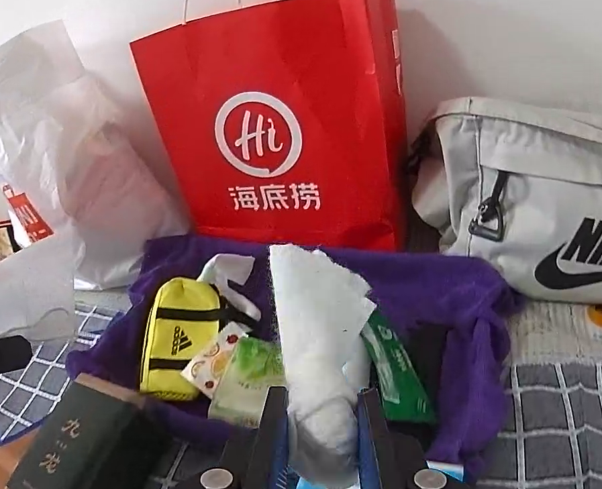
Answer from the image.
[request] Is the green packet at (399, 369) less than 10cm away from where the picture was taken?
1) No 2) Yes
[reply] 1
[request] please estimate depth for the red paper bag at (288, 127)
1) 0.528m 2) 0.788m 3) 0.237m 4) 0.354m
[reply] 4
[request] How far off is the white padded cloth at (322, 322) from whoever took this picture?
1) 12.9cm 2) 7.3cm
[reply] 1
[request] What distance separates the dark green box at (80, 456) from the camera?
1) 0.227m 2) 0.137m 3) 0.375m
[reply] 1
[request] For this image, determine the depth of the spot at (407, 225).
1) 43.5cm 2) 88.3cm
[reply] 1
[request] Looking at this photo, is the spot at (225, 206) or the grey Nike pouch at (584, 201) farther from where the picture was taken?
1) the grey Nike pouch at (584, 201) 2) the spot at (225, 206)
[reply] 2
